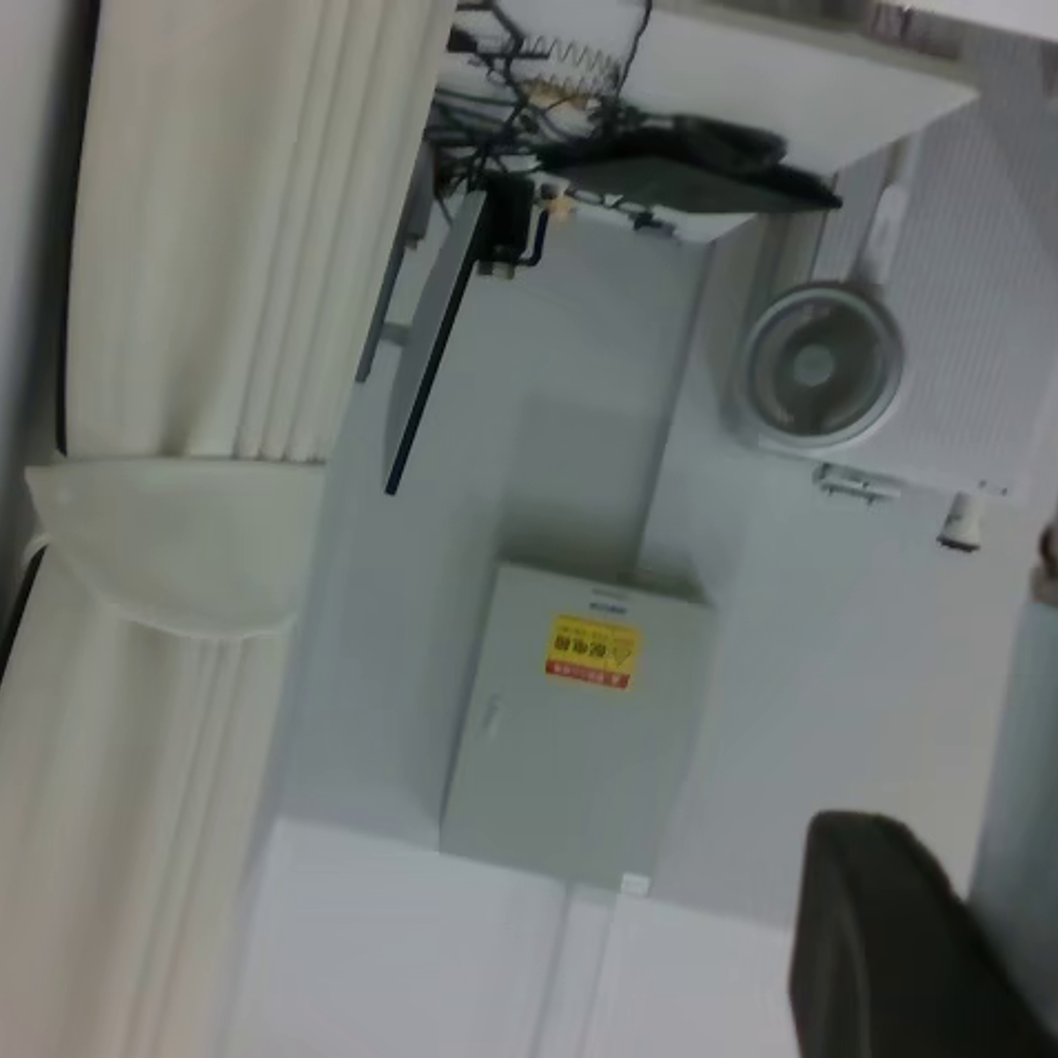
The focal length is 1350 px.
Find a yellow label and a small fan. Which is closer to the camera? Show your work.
Yellow label: at (588, 653), depth ≈ 285.4 cm
Small fan: at (821, 360), depth ≈ 249.7 cm
Comparison: 249.7 < 285.4
Answer: small fan
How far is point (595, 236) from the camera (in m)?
2.823
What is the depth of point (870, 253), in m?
2.493
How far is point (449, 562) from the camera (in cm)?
291.0
